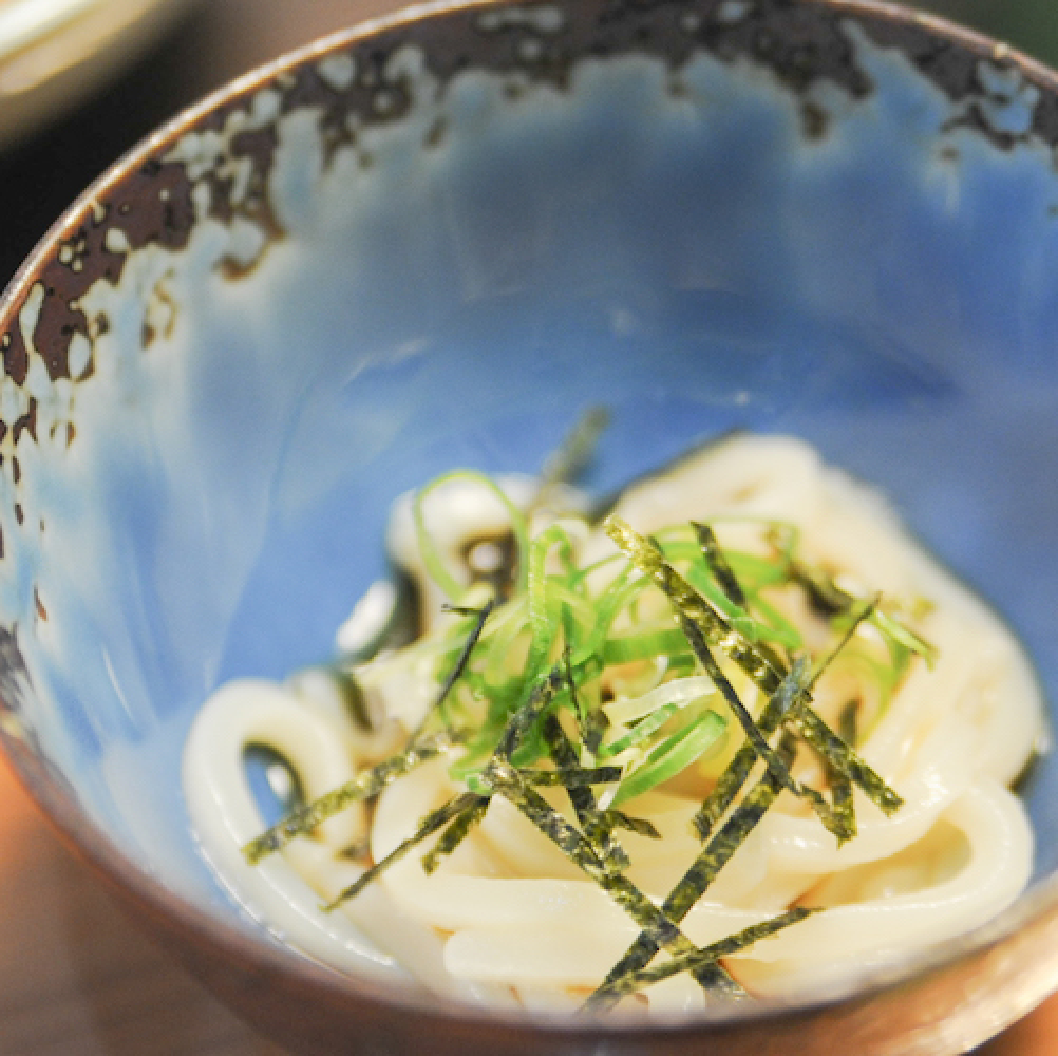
Going straight from point (286, 336) to the shredded nori strip seen at (750, 662) covers 8 centimetres.
Along the camera's viewing axis, the shredded nori strip seen at (750, 662) is 18 centimetres out.
Seen from the camera, point (286, 336) lies at a depth of 22 centimetres.
The depth at point (866, 577) is 21 centimetres.
The distance from the camera to point (414, 666) is 20 centimetres.
Along the camera's viewing axis, point (769, 193) is 22 centimetres out.
Straight-line distance, point (414, 666) to point (769, 193): 8 centimetres.
